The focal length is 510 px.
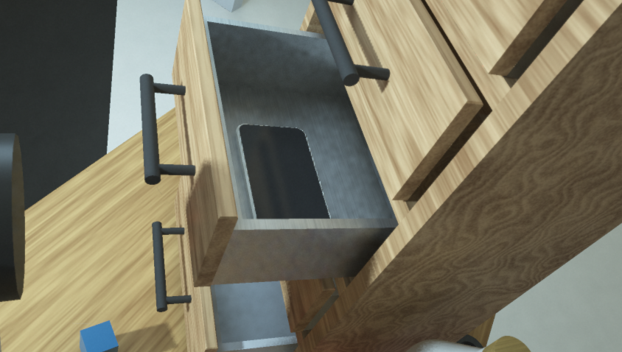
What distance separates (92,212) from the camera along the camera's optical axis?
632 mm

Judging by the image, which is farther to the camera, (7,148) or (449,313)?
(449,313)

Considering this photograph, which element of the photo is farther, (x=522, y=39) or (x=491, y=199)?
(x=491, y=199)

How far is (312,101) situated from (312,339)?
242mm

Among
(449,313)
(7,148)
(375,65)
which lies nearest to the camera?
(7,148)

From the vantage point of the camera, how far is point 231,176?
344mm

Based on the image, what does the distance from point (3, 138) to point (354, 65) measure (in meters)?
0.201

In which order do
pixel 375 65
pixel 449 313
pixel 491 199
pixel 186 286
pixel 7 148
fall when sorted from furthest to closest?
1. pixel 186 286
2. pixel 449 313
3. pixel 375 65
4. pixel 491 199
5. pixel 7 148

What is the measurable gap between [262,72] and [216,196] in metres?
0.229

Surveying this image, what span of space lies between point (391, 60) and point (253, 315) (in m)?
0.378

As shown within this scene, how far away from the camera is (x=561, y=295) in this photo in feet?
5.700

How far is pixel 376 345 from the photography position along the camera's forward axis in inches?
19.72

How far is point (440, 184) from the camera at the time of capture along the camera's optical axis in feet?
0.992

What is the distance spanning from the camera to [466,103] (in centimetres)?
26.7

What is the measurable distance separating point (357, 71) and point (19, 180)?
0.205m

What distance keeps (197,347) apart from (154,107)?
0.813ft

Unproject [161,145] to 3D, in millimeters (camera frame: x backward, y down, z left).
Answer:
(-736, -44, 218)

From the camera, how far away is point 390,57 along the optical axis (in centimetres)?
33.5

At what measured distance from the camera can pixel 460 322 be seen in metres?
0.503

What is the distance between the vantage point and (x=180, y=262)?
1.990 feet

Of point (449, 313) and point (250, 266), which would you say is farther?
point (449, 313)

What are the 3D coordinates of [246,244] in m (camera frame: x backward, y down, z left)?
(-0.336, 0.046, 0.043)

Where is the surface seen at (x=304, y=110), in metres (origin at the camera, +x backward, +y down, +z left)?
(-0.525, -0.068, 0.007)
